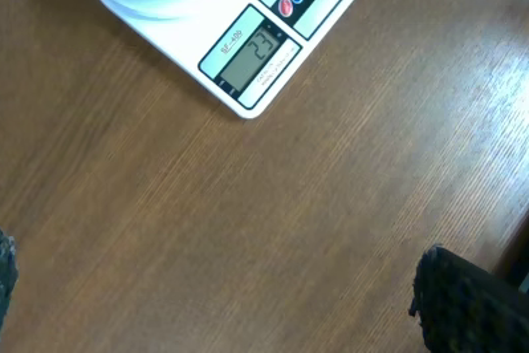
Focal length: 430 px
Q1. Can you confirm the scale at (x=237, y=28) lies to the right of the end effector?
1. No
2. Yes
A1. 2

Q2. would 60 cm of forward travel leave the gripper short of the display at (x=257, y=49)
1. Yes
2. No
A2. 2

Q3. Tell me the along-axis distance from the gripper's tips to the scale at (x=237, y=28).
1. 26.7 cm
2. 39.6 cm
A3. 1

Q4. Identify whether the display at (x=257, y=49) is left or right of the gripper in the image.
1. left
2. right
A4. 2

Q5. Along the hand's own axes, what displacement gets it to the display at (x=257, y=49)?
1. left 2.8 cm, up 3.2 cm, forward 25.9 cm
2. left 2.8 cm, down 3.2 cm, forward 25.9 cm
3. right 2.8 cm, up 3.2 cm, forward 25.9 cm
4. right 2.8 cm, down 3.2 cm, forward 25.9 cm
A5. 4

